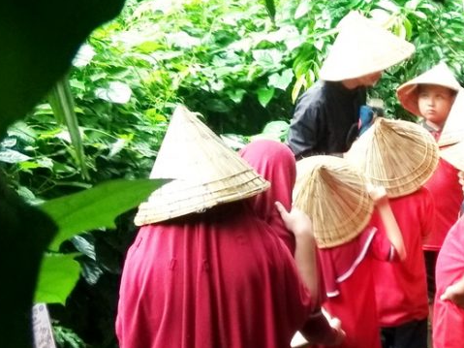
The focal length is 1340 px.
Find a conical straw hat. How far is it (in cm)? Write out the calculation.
Position in the image: (196, 173)
Endpoints: (134, 217), (236, 155)
Size in the image = √((236 − 134)² + (217 − 155)²) = 119 px
True size ≈ 38.0 cm
Depth = focal length × true size / size in the image = 1340 × 38.0 / 119 = 427.9 cm
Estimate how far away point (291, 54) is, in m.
5.85
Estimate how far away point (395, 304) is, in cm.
527.8
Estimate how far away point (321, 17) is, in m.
5.86
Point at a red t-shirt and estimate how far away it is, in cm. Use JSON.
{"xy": [463, 256], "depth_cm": 482.0}
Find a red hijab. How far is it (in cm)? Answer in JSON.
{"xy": [206, 311], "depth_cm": 417.9}
